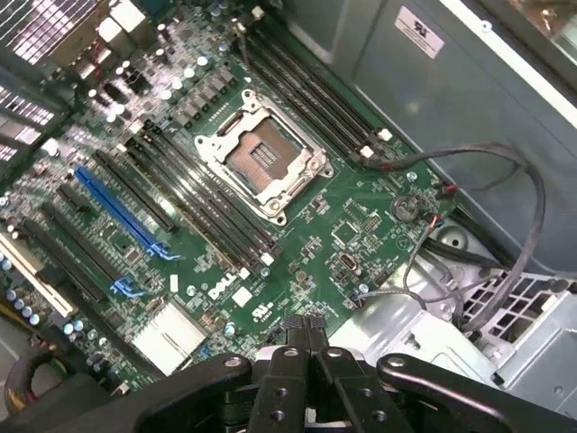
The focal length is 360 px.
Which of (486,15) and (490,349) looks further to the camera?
(490,349)

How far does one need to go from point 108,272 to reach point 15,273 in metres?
0.08

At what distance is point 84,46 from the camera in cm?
27.9

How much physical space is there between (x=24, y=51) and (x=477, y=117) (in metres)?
0.31

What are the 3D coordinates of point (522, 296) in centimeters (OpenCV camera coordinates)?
(16.5, 5.3, 24.7)

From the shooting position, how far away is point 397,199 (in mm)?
291

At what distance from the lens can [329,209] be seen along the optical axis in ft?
0.96

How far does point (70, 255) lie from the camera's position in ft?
0.96

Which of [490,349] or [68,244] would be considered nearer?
[490,349]

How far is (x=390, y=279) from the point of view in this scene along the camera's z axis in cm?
29.2

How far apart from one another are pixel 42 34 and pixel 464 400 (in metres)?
0.32

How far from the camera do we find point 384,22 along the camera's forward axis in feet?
0.68

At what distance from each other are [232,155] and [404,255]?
165mm

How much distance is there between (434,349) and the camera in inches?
8.25

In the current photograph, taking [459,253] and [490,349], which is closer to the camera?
[490,349]

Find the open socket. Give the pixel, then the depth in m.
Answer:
[261,161], 0.294 m

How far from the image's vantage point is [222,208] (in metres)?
0.29

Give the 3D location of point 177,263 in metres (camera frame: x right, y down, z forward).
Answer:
(-0.091, 0.035, 0.292)
